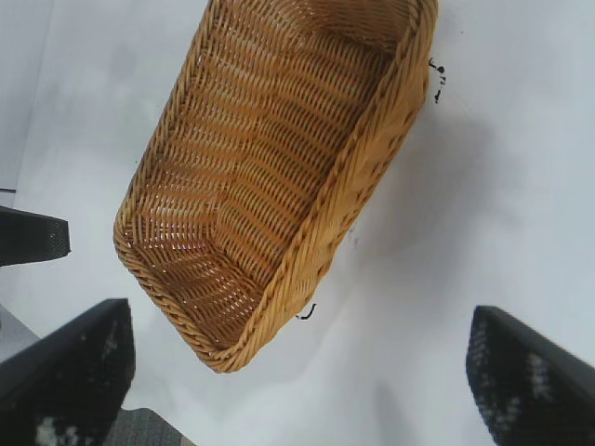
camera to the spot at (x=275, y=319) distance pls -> Around 31.9 cm
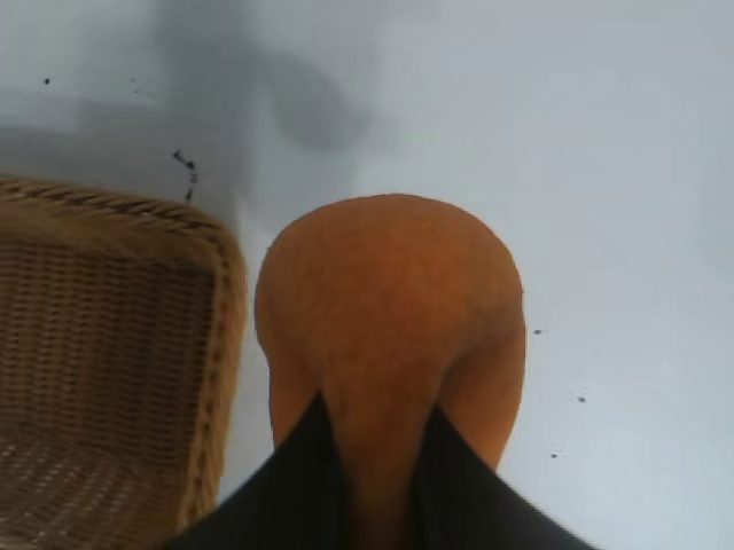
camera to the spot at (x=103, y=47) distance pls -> Around 37.8 cm
